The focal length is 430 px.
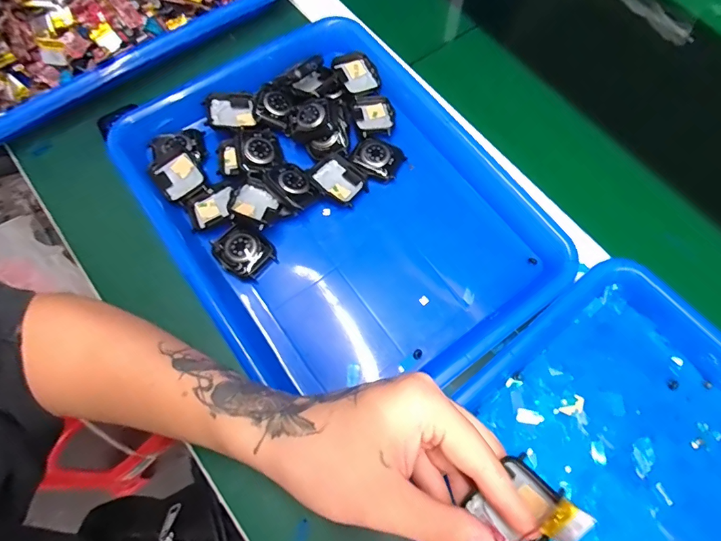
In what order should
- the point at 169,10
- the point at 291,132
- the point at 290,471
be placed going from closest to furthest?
the point at 290,471 → the point at 291,132 → the point at 169,10

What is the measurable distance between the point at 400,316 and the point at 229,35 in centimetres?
33.7

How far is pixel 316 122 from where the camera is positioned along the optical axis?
36.6 cm

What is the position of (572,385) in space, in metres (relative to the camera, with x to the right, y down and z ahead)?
(0.154, 0.083, 0.300)

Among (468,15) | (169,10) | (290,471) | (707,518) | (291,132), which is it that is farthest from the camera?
(468,15)

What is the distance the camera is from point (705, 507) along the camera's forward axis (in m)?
0.269

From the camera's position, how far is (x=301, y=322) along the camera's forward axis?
336 mm

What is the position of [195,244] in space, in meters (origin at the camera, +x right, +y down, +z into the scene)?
(-0.131, -0.021, 0.361)

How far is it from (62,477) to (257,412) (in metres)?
0.711

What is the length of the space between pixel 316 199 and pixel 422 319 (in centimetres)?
13.1

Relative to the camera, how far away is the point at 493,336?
298mm

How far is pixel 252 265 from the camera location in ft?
1.136

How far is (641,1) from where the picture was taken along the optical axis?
58.6cm

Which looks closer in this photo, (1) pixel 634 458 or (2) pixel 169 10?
(1) pixel 634 458

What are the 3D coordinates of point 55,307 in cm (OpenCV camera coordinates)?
(-19.6, 2.4, 29.7)

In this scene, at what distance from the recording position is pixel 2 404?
284 millimetres

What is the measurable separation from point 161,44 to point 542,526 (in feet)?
1.520

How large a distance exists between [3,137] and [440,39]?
0.788 meters

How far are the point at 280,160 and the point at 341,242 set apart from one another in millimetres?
91

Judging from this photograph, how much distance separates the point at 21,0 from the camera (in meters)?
0.393

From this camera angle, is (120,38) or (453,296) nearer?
(453,296)

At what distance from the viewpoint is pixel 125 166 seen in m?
0.374
